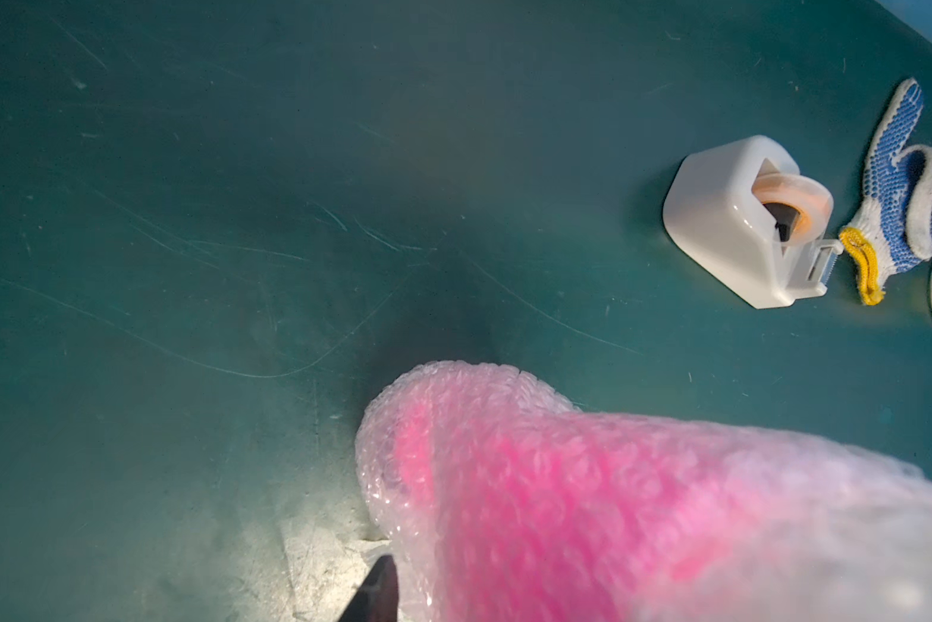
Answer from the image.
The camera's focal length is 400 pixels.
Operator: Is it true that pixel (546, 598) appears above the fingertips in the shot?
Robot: No.
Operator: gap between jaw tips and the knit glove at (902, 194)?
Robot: It's 44.5 cm.
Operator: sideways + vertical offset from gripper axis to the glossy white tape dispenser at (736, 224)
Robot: About 14.0 cm right and 2.9 cm up.
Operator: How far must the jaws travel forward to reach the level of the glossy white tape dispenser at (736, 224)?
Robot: That'd be 15.3 cm.
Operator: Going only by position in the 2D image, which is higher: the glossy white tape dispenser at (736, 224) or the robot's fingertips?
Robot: The glossy white tape dispenser at (736, 224) is higher in the 2D image.
